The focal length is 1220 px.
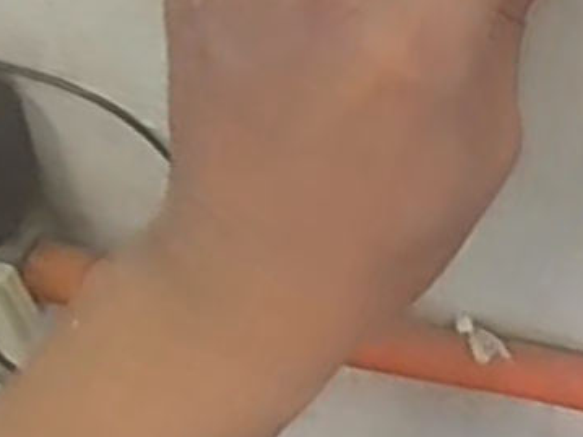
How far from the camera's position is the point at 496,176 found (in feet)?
0.983

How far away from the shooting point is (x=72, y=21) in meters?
0.414

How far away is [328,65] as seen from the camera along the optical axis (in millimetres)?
271

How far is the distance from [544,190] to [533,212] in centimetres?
1.3

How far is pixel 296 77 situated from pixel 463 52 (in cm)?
3.8

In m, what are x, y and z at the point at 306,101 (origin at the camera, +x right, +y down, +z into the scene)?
(0.003, -0.027, 0.277)

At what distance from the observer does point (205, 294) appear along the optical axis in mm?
300

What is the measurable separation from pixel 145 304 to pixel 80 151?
7.05 inches

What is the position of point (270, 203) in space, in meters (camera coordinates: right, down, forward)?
(-0.005, -0.004, 0.290)

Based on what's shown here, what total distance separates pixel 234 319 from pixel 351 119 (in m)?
0.059

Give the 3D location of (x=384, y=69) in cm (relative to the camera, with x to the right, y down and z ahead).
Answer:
(2.0, -3.3, 26.7)

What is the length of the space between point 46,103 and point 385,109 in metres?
0.218

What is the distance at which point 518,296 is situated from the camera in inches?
17.12

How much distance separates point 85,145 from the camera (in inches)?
18.52

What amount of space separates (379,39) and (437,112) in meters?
0.023

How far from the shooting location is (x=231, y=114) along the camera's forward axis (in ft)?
0.948

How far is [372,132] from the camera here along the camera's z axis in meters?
0.275

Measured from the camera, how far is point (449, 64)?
10.67 inches
